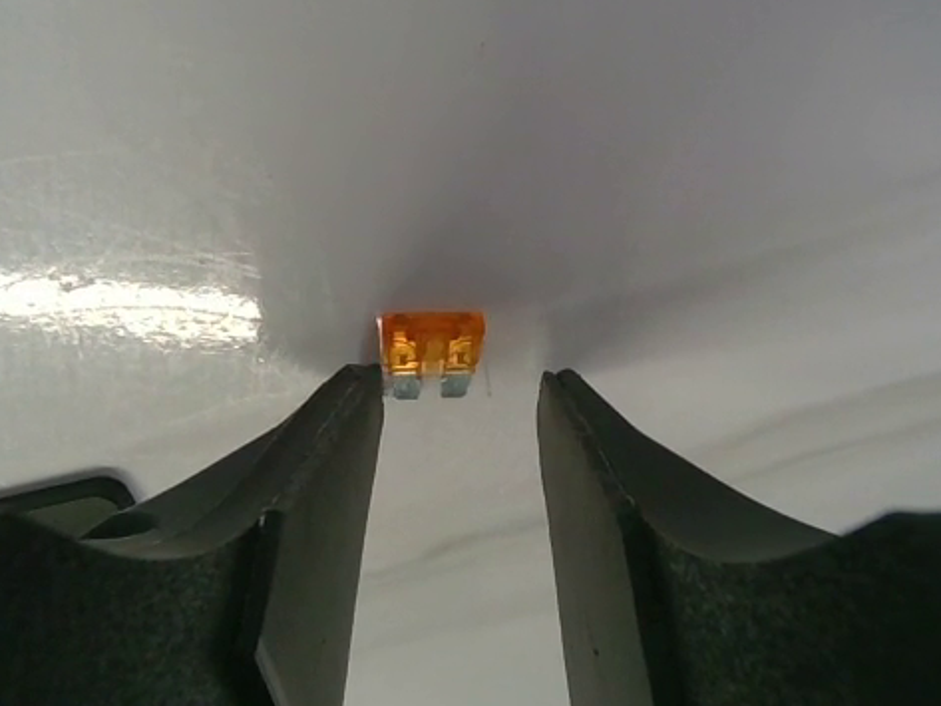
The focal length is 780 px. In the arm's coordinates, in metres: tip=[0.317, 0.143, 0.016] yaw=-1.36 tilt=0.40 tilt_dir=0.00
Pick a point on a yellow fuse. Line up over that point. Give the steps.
Yellow fuse: pixel (420, 343)
Going straight down, the gripper lands at: (443, 380)
Error right in the picture: about -0.004 m
Error up in the picture: about 0.009 m
Picture right, in the arm's axes = (cos(yaw), sin(yaw)) = (cos(-1.36), sin(-1.36)) = (0.209, -0.978)
Picture up, in the arm's axes = (-sin(yaw), cos(yaw)) = (0.978, 0.209)
Move = error right * picture right + error up * picture up = -0.004 * (0.209, -0.978) + 0.009 * (0.978, 0.209) = (0.008, 0.006) m
New position = tip + move = (0.317, 0.143) + (0.008, 0.006) = (0.325, 0.149) m
Distance to move = sqrt(0.008^2 + 0.006^2) = 0.010 m
Lined up to begin with (within 0.02 m)? 0.010 < 0.02, so yes
